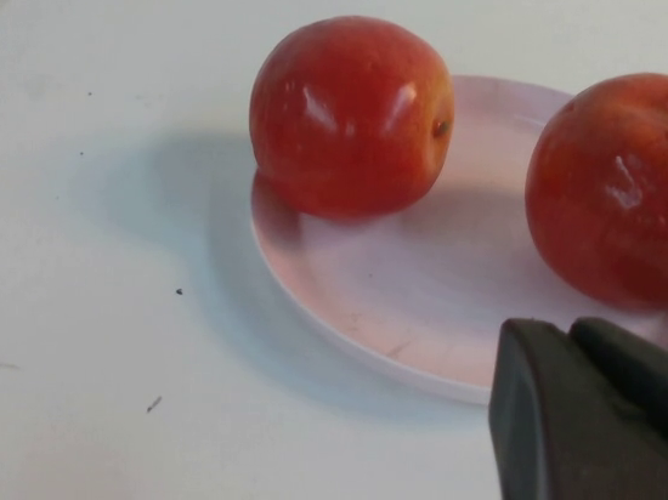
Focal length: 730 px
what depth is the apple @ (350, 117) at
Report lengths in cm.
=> The depth is 25.0 cm.
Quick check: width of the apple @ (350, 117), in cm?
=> roughly 7.8 cm
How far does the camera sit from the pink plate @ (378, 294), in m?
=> I'd say 0.275 m.
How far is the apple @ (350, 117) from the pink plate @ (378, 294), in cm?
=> 6.9 cm or so.
